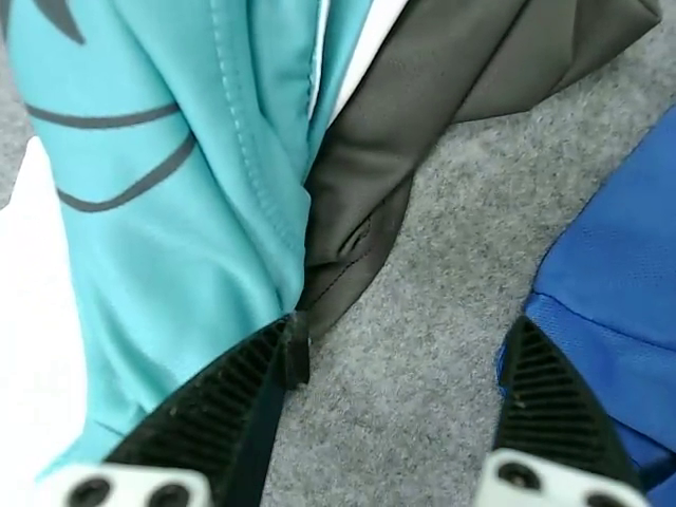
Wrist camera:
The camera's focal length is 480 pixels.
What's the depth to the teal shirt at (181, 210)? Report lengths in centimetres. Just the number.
11.9
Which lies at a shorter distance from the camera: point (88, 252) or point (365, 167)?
point (88, 252)
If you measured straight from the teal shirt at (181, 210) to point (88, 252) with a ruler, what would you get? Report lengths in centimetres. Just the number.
2.8
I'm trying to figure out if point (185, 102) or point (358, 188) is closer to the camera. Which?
point (185, 102)
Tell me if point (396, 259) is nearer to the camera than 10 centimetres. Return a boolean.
False
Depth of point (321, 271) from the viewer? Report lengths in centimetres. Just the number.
17.7
